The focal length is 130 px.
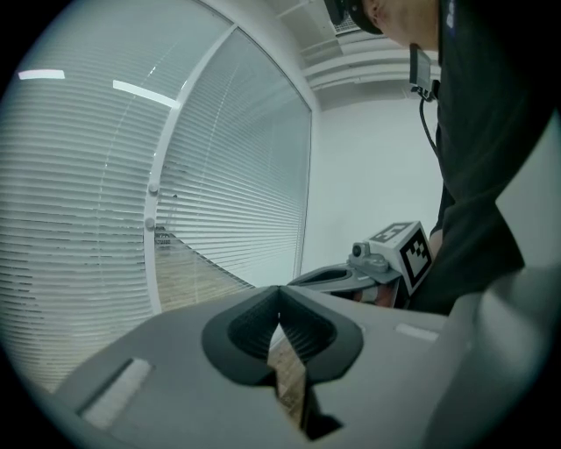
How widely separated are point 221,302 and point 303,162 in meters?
0.985

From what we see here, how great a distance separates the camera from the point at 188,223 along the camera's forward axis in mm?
381

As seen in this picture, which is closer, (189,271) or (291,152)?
(189,271)

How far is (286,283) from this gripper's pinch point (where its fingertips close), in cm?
82.3

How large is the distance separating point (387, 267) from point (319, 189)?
91.7cm

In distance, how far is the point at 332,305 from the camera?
0.071 m

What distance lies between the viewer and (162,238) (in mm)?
306

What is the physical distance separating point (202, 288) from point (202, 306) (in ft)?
1.492

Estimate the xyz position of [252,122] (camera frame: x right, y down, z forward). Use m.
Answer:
(-0.133, -0.482, 0.526)

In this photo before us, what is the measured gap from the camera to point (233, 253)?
1.740 feet

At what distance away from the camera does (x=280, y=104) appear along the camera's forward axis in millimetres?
655

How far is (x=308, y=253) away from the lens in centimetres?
97.2

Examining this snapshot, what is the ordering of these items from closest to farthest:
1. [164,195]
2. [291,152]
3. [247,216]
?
[164,195], [247,216], [291,152]

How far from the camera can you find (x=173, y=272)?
0.332 metres

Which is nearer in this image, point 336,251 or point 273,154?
point 273,154

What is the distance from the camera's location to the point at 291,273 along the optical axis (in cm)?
89.0

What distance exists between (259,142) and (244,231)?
0.433 metres

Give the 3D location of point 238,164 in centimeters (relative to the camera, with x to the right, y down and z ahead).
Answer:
(-17.3, -25.1, 51.1)

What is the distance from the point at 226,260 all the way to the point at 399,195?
110.2 centimetres

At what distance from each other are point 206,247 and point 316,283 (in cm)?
41.8

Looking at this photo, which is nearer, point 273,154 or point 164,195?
point 164,195

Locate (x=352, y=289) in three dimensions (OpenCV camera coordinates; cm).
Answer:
(8.2, 7.5, 13.0)

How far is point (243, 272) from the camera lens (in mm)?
572

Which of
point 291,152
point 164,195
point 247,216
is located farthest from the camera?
point 291,152

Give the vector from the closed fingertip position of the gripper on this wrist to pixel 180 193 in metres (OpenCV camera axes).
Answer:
(-0.322, -0.151, 0.241)

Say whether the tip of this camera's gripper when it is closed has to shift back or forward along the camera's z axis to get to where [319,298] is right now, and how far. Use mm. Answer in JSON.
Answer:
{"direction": "back", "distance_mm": 26}

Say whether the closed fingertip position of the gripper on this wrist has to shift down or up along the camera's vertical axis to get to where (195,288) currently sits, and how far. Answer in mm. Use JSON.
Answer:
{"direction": "down", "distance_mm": 170}
